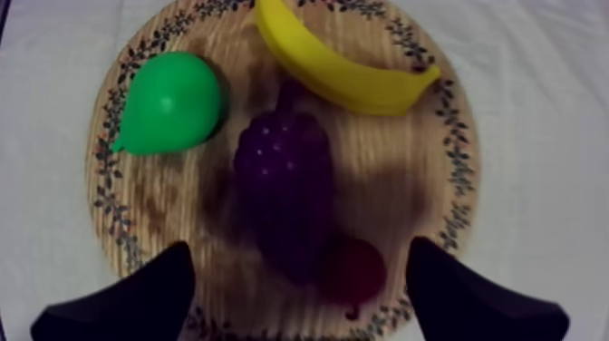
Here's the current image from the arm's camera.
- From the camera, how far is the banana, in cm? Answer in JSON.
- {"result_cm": 22.4}
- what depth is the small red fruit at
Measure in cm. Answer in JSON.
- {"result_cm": 21.5}
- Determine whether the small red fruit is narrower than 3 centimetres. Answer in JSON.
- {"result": false}
